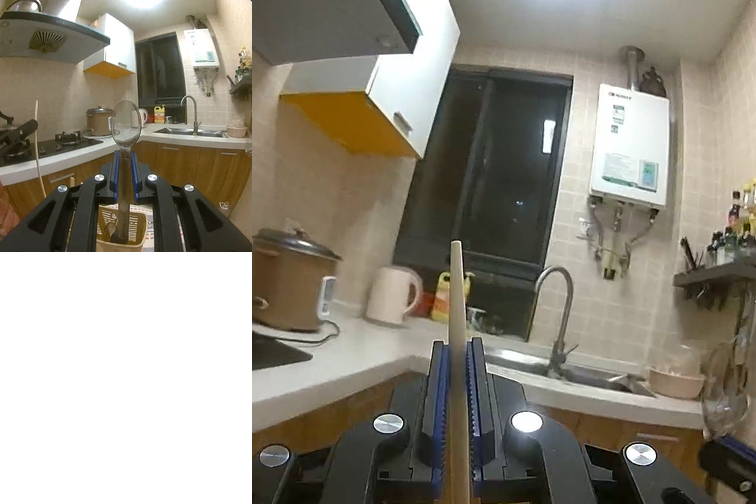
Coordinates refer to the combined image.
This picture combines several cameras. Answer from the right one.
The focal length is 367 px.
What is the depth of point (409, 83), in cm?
116.8
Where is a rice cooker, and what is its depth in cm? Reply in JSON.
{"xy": [291, 279], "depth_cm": 86.2}
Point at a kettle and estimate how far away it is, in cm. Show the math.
Position in the image: (395, 294)
Opposite edges: (370, 290), (420, 302)
Size in the image = √((420 - 370)² + (302 - 290)²) = 51 px
True size ≈ 21.3 cm
Distance from the camera = focal length · true size / size in the image = 367 · 21.3 / 51 = 153.3 cm
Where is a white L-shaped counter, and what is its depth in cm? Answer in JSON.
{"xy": [354, 362], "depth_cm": 76.0}
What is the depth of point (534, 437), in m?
0.072
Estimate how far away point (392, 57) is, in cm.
101.0
